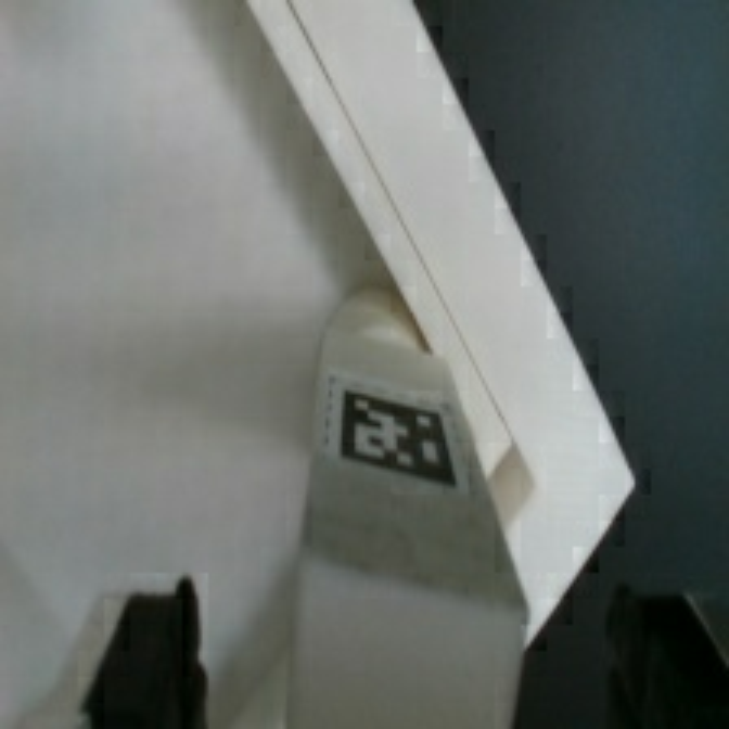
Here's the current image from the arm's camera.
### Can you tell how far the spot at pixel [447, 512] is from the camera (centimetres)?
7.9

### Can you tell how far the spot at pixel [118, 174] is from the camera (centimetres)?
14.7

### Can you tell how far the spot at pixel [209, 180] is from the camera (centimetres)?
14.9

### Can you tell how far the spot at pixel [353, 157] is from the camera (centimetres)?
12.3

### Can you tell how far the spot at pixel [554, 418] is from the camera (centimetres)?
13.7

